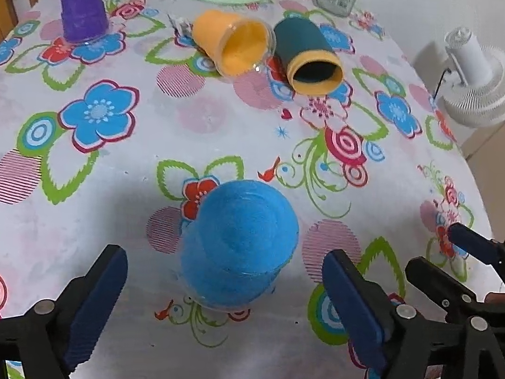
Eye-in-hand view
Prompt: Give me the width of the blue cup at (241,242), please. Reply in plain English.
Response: Approximately 5.0 cm.

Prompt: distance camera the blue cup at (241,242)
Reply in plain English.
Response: Estimated at 13.6 cm.

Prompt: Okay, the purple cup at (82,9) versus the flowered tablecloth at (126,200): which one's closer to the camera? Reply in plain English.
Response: The flowered tablecloth is the nearer one.

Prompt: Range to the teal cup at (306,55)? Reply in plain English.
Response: 28.1 cm.

